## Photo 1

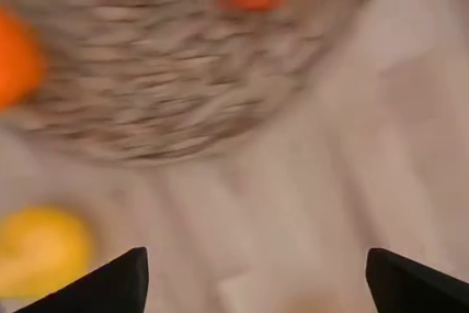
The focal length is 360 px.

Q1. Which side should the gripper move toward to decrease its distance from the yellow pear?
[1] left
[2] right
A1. 1

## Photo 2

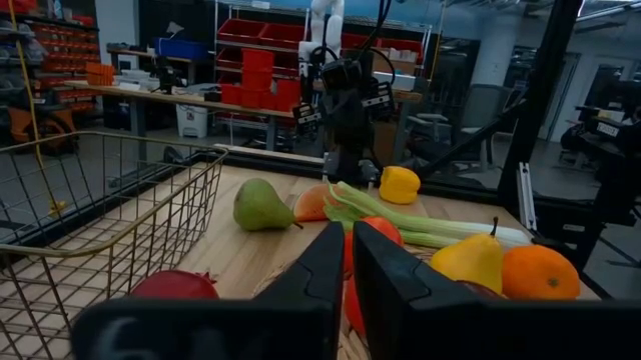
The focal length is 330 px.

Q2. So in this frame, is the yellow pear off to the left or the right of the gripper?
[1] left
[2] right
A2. 2

